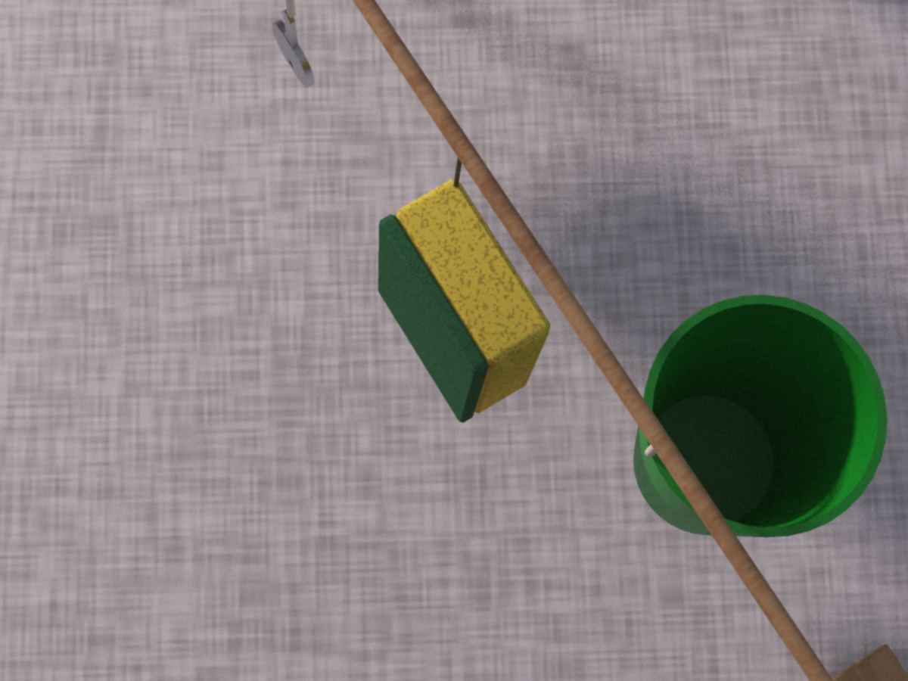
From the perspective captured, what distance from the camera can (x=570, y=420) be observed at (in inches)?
29.76

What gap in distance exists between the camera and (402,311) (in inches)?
25.32

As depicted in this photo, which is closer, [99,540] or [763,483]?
[763,483]

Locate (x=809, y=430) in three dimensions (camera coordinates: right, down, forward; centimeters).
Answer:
(12.3, 3.1, 61.3)

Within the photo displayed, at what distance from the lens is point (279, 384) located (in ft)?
2.472

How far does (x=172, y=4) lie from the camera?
78.9cm

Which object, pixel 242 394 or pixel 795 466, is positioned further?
pixel 242 394

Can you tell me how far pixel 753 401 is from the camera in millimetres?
642

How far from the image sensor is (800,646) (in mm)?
515

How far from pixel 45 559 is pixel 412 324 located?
20.5 cm

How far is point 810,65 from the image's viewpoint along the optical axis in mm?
796

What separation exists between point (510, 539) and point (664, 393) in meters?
0.149

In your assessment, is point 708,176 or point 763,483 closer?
point 763,483

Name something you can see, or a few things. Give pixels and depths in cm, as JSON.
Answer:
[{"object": "cup", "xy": [763, 417], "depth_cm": 64.5}]

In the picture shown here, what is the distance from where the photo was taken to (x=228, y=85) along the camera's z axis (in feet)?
2.565

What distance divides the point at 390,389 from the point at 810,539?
190mm

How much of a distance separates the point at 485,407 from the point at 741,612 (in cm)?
16.4

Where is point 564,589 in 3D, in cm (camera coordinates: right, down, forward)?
(4.7, 10.5, 74.0)
